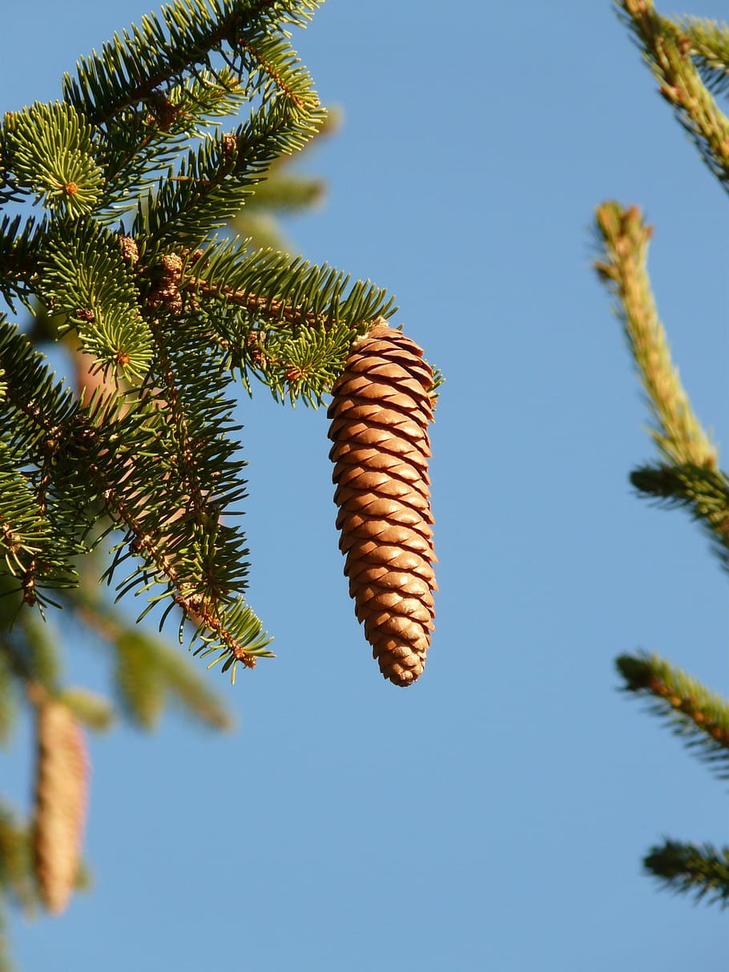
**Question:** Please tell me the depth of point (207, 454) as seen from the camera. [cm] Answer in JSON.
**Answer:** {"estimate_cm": 56.3}

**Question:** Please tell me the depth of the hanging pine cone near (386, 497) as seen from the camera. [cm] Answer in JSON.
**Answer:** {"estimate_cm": 56.9}

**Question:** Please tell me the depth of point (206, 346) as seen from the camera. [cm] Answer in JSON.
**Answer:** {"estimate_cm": 56.9}

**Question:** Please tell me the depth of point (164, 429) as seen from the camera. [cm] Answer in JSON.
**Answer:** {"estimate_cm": 55.9}

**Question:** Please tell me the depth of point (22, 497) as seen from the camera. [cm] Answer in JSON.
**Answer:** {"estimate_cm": 54.3}

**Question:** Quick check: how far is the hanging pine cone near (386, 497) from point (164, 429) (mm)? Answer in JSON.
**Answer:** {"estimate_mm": 81}

